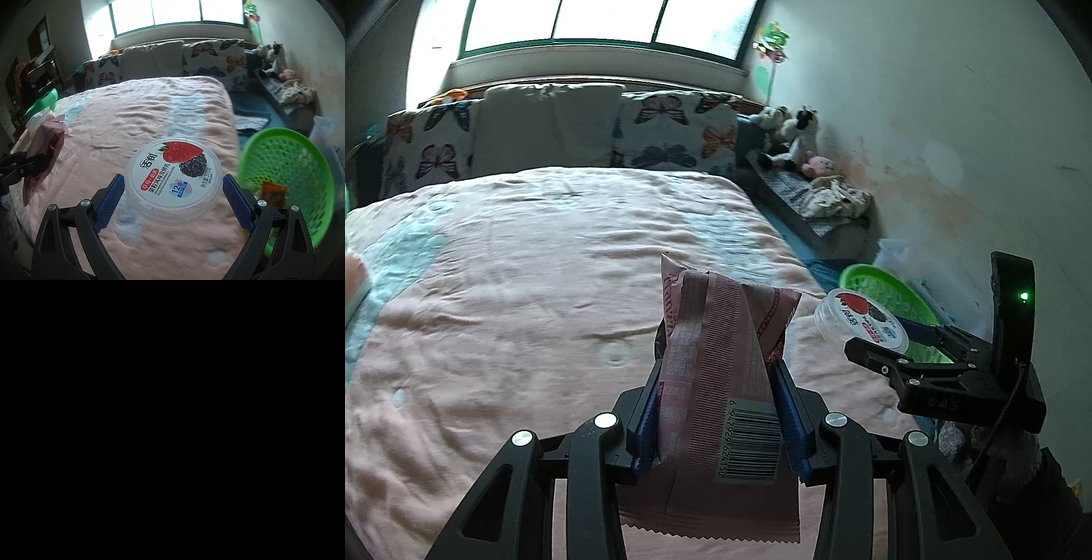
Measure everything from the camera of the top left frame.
Of the yogurt tub at pixel (174, 178) and the point at (173, 42), the one in front from the camera's view is the yogurt tub at pixel (174, 178).
Between the point at (65, 168) and the point at (94, 50), the lens is nearest to the point at (65, 168).
The distance between the camera and the point at (214, 156) comes out to 12.3cm.
Taking depth into account, the point at (94, 50) and the yogurt tub at pixel (174, 178) are 189.9cm apart.
In this image, the depth of the point at (212, 79) is roughly 44.0cm.
